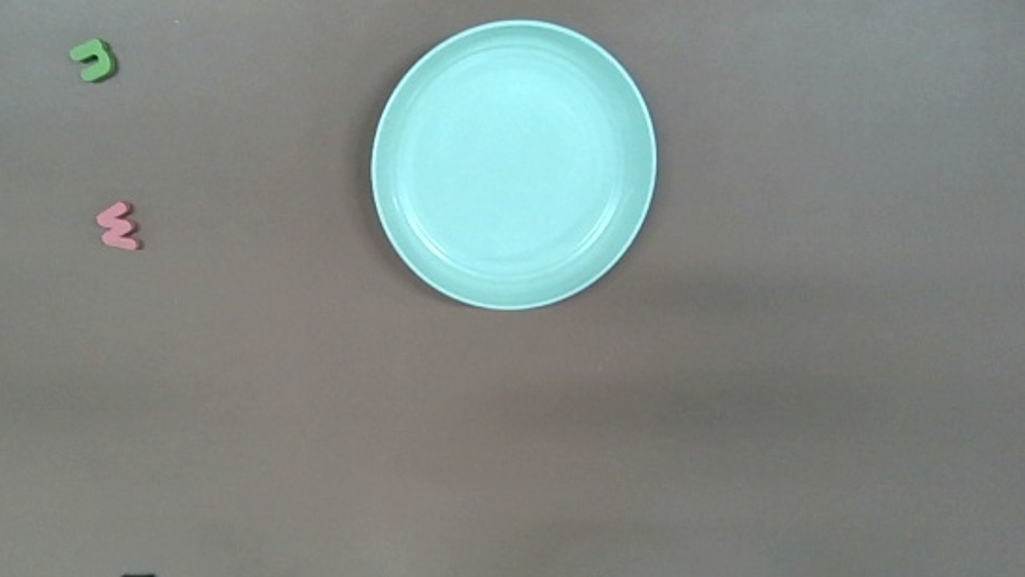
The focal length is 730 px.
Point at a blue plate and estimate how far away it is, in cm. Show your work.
Location: (512, 149)
Edge pixels: (514, 21), (514, 309)
Size in pixels = 309 - 21 = 288 px
Physical size ~ 19.8 cm
Distance = focal length * physical size / size in pixels = 730 * 19.8 / 288 = 50.2 cm
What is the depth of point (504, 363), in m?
0.577
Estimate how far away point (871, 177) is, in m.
0.533
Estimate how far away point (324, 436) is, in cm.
59.7
